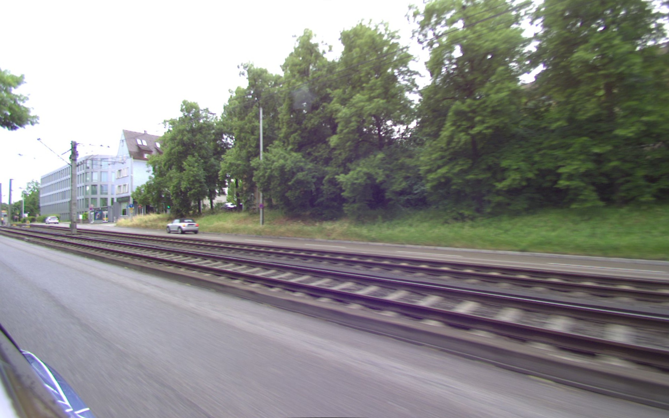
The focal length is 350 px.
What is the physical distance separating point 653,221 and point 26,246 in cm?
3050

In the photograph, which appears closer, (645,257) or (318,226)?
(645,257)

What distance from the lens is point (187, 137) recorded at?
4266cm

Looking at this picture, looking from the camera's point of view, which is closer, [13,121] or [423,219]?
[13,121]

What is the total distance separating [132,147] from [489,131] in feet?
223

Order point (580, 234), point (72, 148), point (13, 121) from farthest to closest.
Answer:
point (72, 148) → point (580, 234) → point (13, 121)

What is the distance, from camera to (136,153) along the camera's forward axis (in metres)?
67.1

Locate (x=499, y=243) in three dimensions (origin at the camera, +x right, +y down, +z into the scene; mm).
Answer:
(8110, 1662, 16545)

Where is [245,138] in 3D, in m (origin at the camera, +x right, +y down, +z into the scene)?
(-8.19, -6.61, 34.06)

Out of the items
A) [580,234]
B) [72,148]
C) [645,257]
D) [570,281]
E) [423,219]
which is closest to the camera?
[570,281]

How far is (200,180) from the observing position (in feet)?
133

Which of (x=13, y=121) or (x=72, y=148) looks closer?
(x=13, y=121)

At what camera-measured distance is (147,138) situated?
234 ft

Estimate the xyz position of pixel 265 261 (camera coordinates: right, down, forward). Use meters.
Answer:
(-2.08, 1.70, 11.31)

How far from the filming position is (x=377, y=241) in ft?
67.8

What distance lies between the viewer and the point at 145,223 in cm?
4765

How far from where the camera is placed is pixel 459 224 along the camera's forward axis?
20092mm

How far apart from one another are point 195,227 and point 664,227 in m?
30.9

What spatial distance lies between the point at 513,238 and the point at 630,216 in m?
4.96

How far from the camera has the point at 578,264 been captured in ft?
39.5

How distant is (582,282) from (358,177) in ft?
51.3

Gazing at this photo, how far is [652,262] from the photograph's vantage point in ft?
41.0

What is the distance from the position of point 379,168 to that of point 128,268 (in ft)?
54.5
